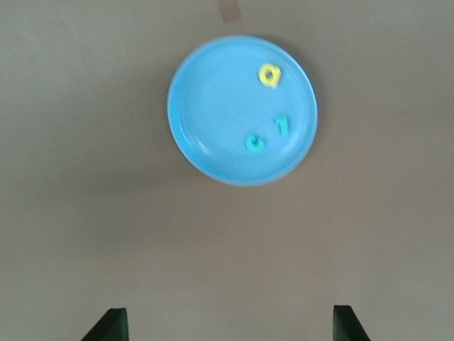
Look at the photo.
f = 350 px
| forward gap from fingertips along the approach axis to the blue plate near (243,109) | 32.4 cm. |
